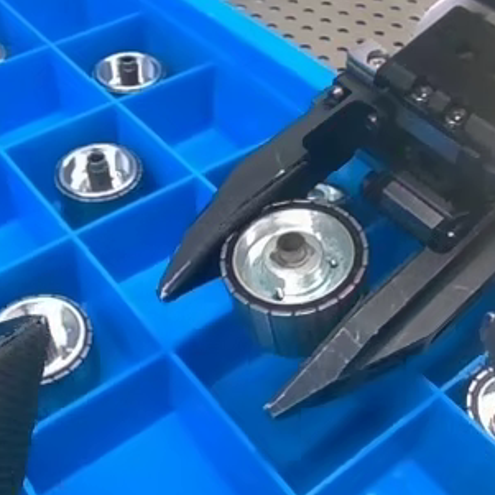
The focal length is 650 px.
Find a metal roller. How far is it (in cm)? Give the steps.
Position in the image: (296, 263)
Edges: (242, 316), (359, 225)
Apparent span = √((359 - 242)² + (316 - 225)²) = 148 px
Physical span ≈ 3.7 cm
Depth = focal length × physical span / apparent span = 650 × 3.7 / 148 = 16.2 cm
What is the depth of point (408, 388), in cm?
18.7
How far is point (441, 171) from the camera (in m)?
0.17
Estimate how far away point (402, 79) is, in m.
0.17
